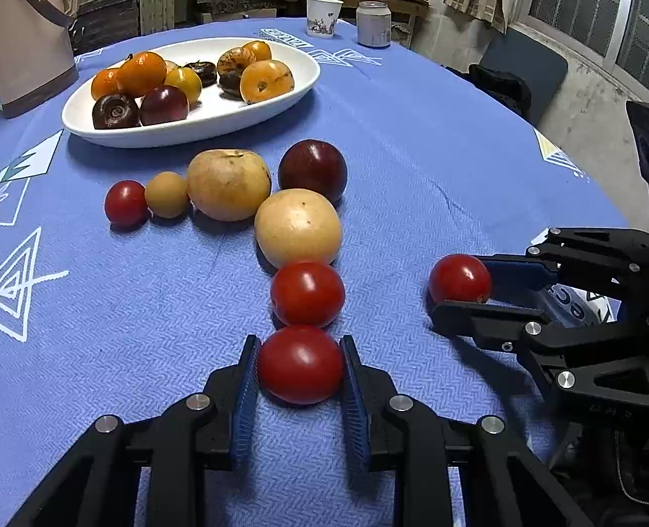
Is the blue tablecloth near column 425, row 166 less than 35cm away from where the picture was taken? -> Yep.
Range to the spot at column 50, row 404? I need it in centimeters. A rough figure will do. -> I'd say 9cm.
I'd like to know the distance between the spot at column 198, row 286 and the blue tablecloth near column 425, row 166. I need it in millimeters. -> My estimate is 192mm.
